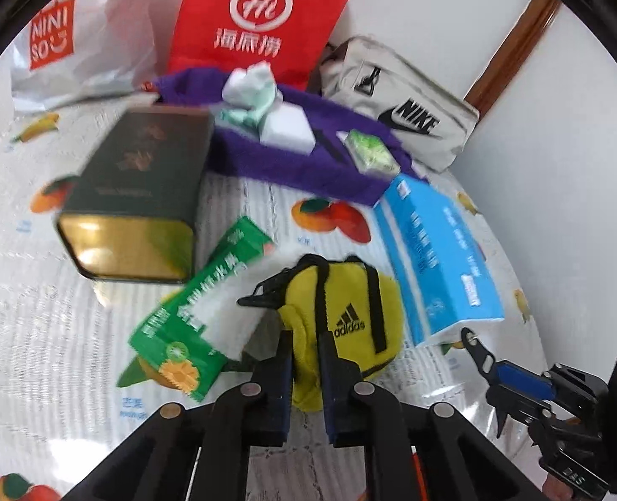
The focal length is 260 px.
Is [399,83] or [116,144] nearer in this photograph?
[116,144]

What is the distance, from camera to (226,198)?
0.206 metres

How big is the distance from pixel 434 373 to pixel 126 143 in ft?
0.919

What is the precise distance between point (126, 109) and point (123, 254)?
119 mm

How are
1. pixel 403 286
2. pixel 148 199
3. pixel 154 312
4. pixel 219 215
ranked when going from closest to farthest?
pixel 148 199 → pixel 154 312 → pixel 219 215 → pixel 403 286

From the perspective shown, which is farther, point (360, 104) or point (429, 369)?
point (360, 104)

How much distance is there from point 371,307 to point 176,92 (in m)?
0.293

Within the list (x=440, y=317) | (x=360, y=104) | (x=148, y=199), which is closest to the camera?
(x=148, y=199)

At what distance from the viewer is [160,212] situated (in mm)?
103

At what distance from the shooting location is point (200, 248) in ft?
0.558

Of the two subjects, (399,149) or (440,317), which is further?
(399,149)

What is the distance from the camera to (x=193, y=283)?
5.82 inches

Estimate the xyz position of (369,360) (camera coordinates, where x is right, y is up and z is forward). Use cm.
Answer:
(3.7, -6.6, 14.4)

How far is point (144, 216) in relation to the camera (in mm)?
99

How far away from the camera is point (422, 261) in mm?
199

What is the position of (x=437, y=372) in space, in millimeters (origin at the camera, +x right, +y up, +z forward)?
(111, -101, 184)

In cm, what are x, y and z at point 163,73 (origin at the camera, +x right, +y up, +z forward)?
(-22.8, 29.1, 29.7)

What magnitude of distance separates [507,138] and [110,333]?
834 millimetres

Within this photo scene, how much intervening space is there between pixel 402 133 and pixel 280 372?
458 mm

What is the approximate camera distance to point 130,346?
0.373 ft

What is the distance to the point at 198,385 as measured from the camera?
0.117m

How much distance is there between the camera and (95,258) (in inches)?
4.36

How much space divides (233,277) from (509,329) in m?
0.362
